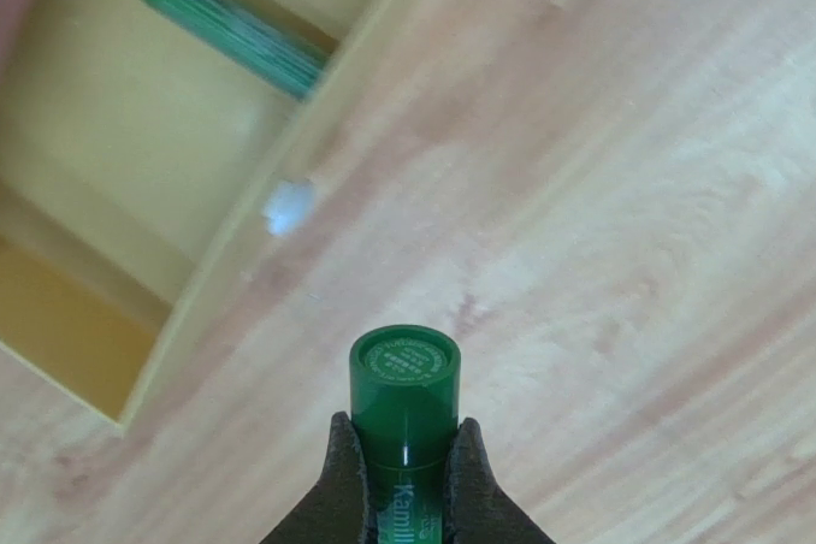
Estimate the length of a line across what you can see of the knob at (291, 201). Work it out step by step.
True size ~ 2.1 cm
Edges: (272, 235), (305, 180)
Size in pixels = sqrt((305 - 272)**2 + (235 - 180)**2) = 64 px
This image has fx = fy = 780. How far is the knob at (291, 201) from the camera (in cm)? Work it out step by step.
Depth = focal length * true size / size in pixels = 780 * 2.1 / 64 = 25.6 cm
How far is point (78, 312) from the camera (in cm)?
29.6
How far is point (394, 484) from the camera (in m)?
0.107
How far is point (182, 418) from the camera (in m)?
0.335
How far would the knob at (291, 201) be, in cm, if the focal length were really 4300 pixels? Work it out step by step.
Depth = focal length * true size / size in pixels = 4300 * 2.1 / 64 = 141.1 cm
